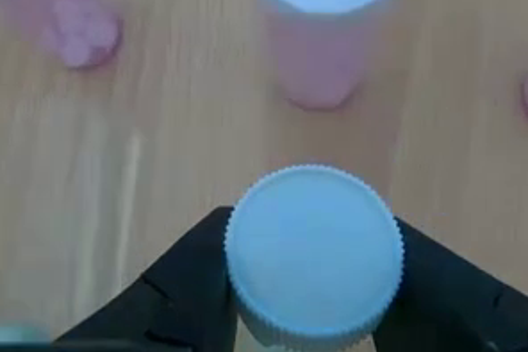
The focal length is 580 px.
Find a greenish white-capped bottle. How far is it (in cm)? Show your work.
Location: (314, 256)
Endpoints: (287, 169), (344, 350)
Apparent size = √((344 − 287)² + (350 − 169)²) = 190 px
Physical size ≈ 2.8 cm
Depth = focal length × physical size / apparent size = 580 × 2.8 / 190 = 8.5 cm
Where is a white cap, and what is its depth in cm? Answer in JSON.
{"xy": [297, 340], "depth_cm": 8.5}
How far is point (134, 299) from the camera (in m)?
0.069
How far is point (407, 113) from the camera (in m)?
0.155
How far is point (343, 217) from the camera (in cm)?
8.9
